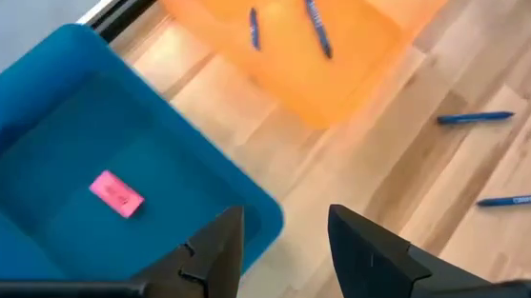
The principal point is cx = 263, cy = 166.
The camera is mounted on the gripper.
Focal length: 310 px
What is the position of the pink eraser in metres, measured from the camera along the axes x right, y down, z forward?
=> (-0.133, 0.030, 0.291)
